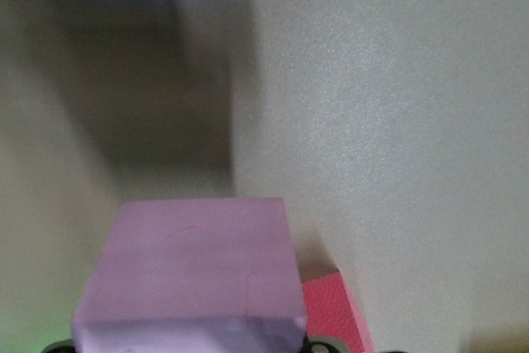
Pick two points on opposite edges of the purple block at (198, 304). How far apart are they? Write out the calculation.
Real size ≈ 6.6 cm
Edges: (78, 304), (303, 304)
Apparent size = 303 − 78 = 225 px
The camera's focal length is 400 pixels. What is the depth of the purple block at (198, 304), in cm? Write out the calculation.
Distance from the camera = focal length × real size ÷ apparent size = 400 × 6.6 ÷ 225 = 11.7 cm
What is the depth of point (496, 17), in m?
0.173
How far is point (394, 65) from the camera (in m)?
0.185
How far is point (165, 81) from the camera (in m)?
0.191
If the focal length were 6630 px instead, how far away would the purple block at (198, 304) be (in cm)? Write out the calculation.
Distance from the camera = focal length × real size ÷ apparent size = 6630 × 6.6 ÷ 225 = 194.5 cm
